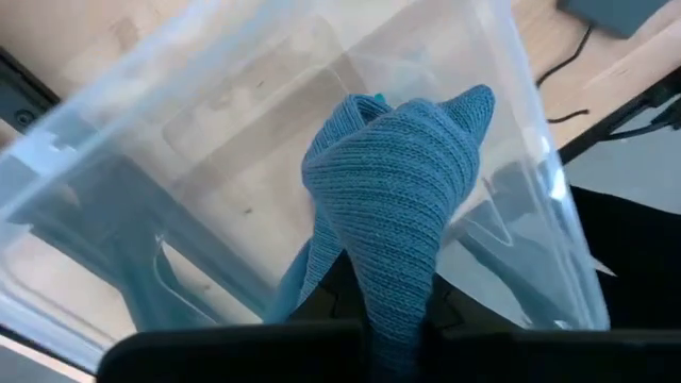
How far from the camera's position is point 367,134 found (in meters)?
0.082

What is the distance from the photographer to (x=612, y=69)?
29.6 cm

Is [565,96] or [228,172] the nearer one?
[228,172]

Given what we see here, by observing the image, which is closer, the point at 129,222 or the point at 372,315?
the point at 372,315

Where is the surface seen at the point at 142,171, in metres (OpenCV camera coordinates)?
(-0.146, -0.017, 0.249)

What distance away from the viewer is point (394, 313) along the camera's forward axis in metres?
0.069

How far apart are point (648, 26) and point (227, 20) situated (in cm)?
33.6

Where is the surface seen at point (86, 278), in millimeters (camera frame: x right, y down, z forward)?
(-208, 67, 277)

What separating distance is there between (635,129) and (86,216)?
47.6 centimetres

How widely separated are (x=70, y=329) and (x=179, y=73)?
24.5 centimetres

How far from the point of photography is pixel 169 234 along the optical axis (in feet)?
0.904

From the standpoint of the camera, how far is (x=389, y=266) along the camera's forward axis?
73 millimetres

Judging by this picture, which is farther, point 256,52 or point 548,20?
point 548,20

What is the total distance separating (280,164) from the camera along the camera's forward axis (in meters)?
0.270

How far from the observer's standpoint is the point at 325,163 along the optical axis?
0.286ft

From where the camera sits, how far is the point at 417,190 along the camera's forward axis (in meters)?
0.077

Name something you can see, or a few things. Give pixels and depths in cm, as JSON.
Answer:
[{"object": "blue knitted cloth", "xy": [396, 202], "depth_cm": 7.6}]
